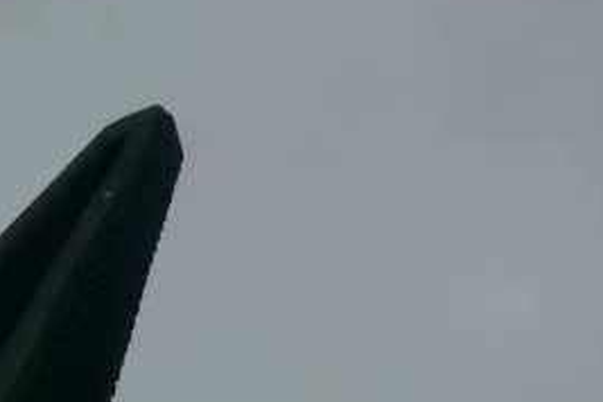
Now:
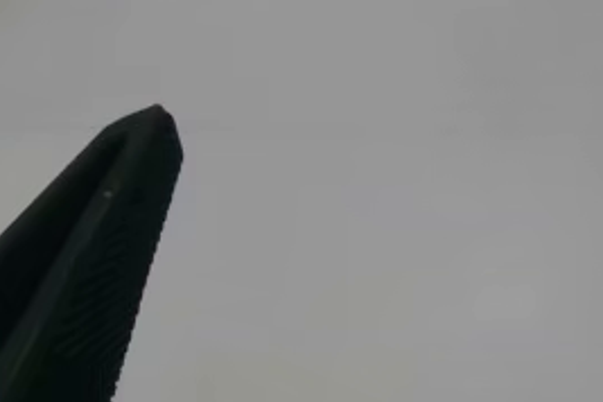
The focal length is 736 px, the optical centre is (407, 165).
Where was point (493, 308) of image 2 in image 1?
[493, 307]
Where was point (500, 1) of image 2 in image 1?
[500, 3]
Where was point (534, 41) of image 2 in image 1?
[533, 43]
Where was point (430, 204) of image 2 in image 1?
[430, 204]
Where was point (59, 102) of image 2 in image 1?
[62, 103]
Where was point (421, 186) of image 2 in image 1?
[421, 186]
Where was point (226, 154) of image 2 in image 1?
[228, 155]
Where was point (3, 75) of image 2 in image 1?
[6, 76]
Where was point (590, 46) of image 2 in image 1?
[589, 48]
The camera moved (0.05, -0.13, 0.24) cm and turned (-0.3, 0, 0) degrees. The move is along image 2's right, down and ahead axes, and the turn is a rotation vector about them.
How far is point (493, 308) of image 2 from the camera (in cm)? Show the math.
Same point in image 1: (493, 307)
Lens distortion: small
With the camera's turn undone = (493, 307) rotated by (0.3, 0, 0) degrees = (493, 303)
Shift in y = 303 − 308 = -5 px, too small to triangulate
Depth by eye ≈ 26.8 cm
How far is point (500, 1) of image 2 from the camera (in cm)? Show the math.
Same point in image 1: (500, 3)
Lens distortion: small
With the camera's turn undone = (500, 3) rotated by (0.3, 0, 0) degrees = (500, -1)
Shift in y = -1 − 1 = -2 px, too small to triangulate
Depth by eye ≈ 41.7 cm
